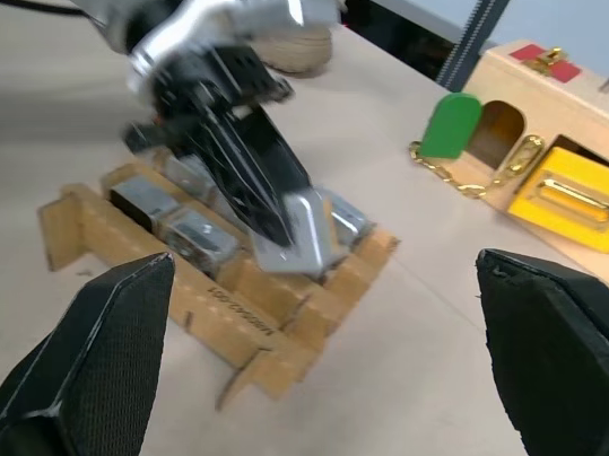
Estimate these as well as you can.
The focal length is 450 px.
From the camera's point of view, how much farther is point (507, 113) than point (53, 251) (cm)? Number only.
21.2
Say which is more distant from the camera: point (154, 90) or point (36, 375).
point (154, 90)
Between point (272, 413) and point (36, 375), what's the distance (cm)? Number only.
20.6
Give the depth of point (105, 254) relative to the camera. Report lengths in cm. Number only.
27.1
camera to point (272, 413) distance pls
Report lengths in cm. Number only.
24.6
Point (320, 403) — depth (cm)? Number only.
25.9
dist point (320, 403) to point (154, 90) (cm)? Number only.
19.6
